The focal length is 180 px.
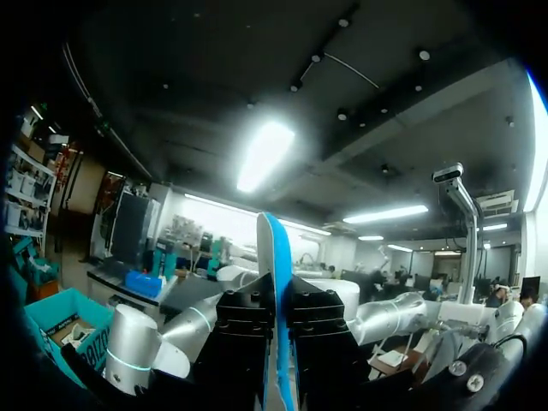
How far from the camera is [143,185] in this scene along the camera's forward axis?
16.749 ft

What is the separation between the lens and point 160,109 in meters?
2.109

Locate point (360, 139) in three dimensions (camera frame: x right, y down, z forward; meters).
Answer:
(1.009, -0.944, 2.034)

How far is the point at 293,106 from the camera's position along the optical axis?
7.462ft

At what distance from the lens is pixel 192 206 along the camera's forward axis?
5.812 metres

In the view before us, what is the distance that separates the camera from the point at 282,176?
4.259 metres

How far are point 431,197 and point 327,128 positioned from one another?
3263 millimetres

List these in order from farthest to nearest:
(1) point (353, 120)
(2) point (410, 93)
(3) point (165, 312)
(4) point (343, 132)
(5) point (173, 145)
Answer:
(5) point (173, 145) > (4) point (343, 132) > (1) point (353, 120) > (2) point (410, 93) > (3) point (165, 312)

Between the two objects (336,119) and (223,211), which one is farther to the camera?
(223,211)

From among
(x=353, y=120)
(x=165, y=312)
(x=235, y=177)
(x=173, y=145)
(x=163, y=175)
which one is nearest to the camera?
(x=165, y=312)

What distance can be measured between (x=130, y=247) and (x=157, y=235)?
4838 millimetres

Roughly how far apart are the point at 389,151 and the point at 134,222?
3.745m

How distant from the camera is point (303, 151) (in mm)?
3206

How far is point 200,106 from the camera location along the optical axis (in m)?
2.401

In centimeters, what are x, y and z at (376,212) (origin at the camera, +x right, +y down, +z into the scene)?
(209.8, 0.8, 365.9)

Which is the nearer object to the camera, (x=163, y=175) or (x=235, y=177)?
(x=235, y=177)

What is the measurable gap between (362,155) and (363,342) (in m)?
3.277

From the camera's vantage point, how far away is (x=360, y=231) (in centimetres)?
634.8

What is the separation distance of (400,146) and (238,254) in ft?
9.541

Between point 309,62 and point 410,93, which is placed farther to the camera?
point 309,62

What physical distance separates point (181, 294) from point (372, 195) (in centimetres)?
446.8

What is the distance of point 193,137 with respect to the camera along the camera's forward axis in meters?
3.412

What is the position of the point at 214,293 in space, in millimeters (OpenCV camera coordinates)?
(-737, 878, 1724)
